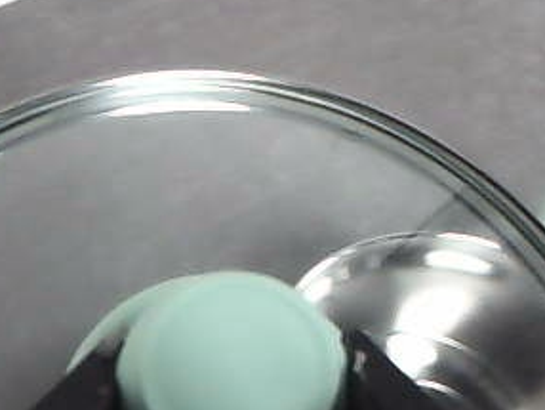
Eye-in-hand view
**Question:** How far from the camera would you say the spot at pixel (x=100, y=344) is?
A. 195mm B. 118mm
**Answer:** B

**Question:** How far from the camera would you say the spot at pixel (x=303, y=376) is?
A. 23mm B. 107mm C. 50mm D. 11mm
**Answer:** B

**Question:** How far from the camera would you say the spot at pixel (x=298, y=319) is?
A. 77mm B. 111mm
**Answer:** B

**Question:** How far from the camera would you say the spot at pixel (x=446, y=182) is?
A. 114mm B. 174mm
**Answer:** B

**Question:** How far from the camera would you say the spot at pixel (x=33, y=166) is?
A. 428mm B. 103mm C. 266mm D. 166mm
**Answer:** D

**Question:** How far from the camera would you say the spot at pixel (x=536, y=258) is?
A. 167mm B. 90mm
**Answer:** A

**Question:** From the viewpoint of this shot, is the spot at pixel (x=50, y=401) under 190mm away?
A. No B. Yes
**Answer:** B

